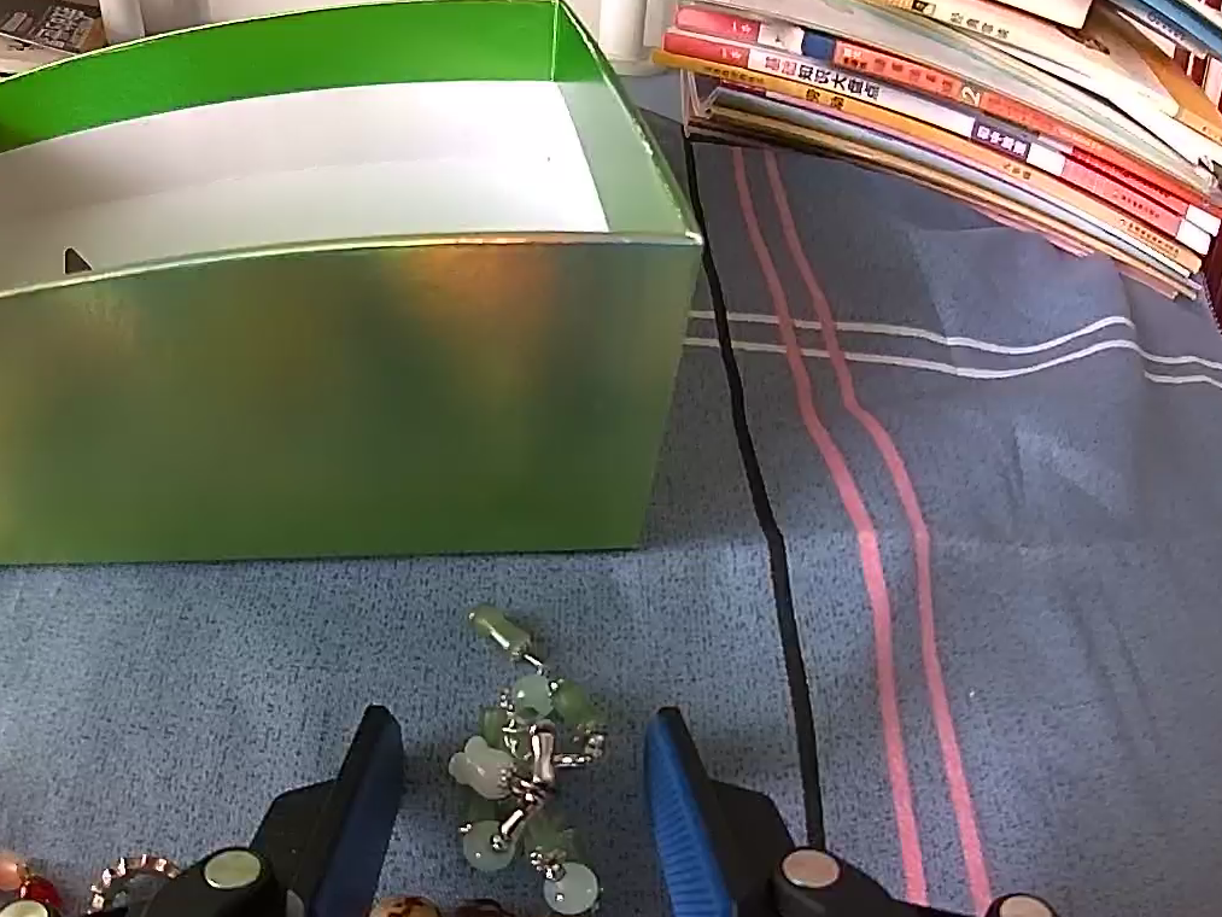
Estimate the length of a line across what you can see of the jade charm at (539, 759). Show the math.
True size: about 2.5 cm
Opposite edges: (454, 756), (593, 762)
Size in the image = sqrt((593 - 454)^2 + (762 - 756)^2) = 139 px
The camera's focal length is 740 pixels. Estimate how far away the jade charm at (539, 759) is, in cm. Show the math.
Distance from the camera = focal length * true size / size in the image = 740 * 2.5 / 139 = 13.3 cm
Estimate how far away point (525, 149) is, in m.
0.273
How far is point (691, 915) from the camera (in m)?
0.082
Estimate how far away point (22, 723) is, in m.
0.128
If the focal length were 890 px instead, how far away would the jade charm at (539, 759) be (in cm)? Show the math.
Distance from the camera = focal length * true size / size in the image = 890 * 2.5 / 139 = 16.0 cm
